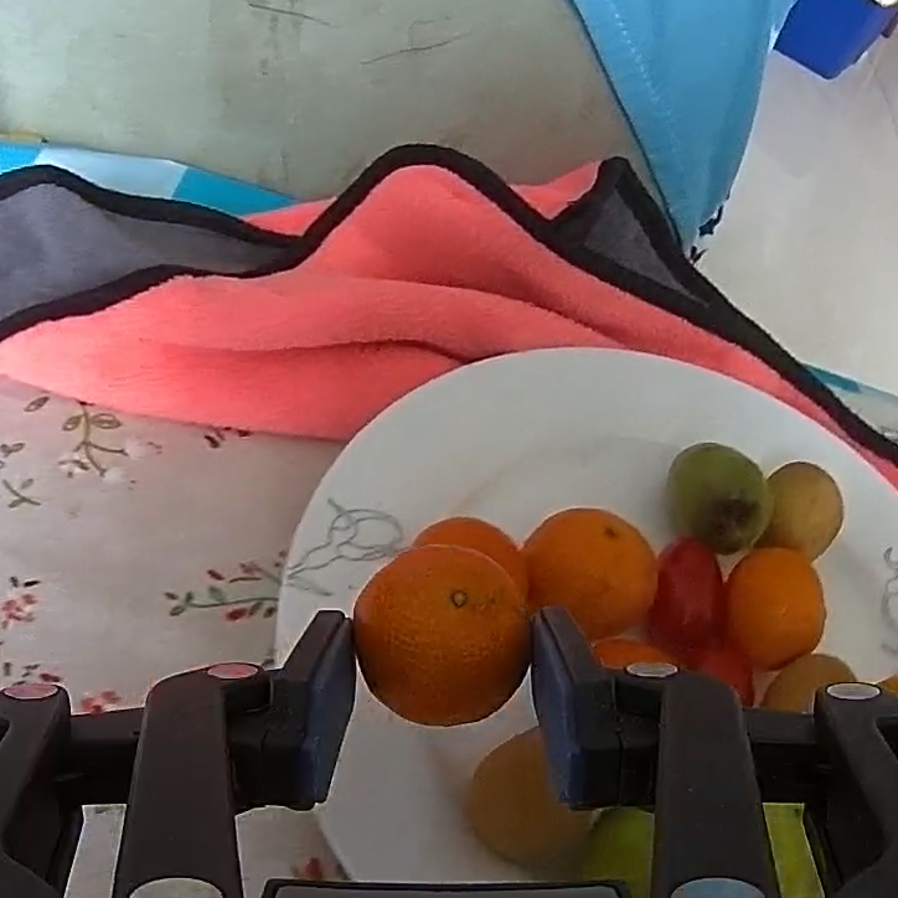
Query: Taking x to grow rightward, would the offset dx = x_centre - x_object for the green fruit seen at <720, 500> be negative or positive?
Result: negative
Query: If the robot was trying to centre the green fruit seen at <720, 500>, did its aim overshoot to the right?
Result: no
